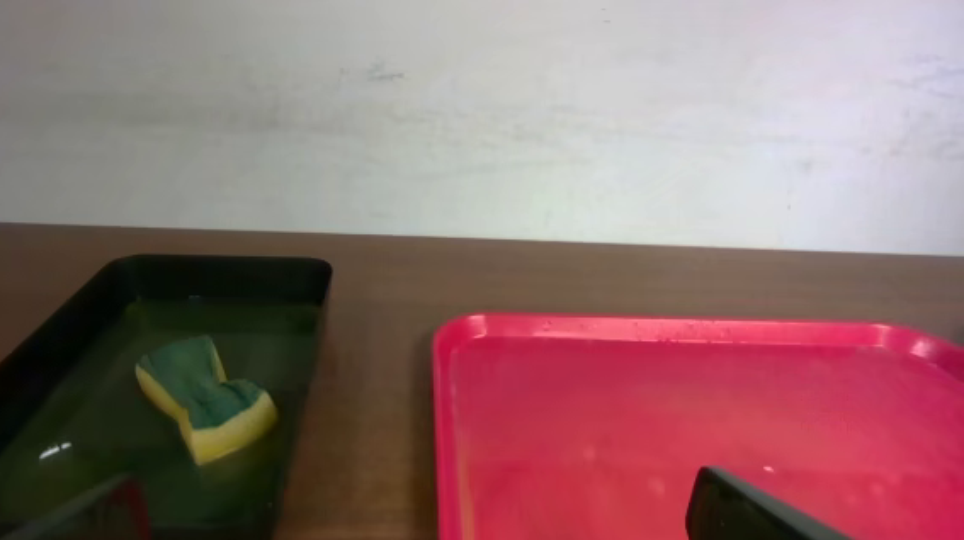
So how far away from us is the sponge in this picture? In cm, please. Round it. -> 32
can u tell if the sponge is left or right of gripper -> left
